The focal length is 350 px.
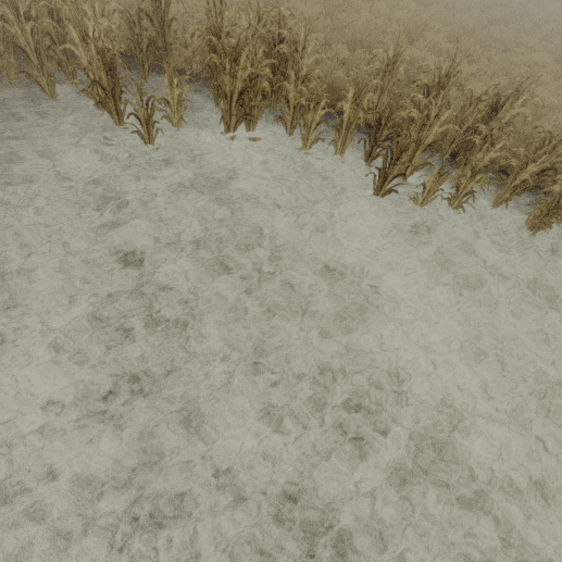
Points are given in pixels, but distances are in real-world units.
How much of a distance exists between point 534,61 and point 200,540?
16.0 meters

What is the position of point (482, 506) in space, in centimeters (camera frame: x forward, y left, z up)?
(388, -225, -250)

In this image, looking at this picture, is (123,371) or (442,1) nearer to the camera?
(123,371)

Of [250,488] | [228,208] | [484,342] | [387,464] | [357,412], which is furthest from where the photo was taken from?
[228,208]

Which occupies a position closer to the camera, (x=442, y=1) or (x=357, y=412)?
(x=357, y=412)

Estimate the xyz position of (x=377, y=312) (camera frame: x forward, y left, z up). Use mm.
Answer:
(5134, -1450, -463)

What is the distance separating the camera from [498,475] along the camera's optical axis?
13.4 feet

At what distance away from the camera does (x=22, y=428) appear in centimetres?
363

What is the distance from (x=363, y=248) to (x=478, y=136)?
9.96ft

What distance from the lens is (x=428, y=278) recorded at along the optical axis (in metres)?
5.64

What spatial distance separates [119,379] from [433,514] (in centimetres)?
373

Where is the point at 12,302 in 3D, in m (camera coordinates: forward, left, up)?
(4.34, 3.20, -0.25)

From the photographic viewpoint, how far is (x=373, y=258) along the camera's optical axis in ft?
18.7

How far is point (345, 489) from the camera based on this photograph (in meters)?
3.78

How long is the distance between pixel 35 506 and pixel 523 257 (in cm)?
764

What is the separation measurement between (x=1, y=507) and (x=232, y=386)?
2.22 m

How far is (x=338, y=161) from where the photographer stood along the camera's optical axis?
7016 millimetres

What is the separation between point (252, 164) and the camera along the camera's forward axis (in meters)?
6.56

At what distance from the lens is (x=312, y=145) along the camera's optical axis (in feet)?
22.3

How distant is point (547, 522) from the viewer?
3.88m

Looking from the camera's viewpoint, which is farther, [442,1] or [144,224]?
[442,1]

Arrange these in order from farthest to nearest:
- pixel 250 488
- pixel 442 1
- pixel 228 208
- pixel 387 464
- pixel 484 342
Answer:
pixel 442 1, pixel 228 208, pixel 484 342, pixel 387 464, pixel 250 488

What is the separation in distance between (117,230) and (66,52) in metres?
4.12
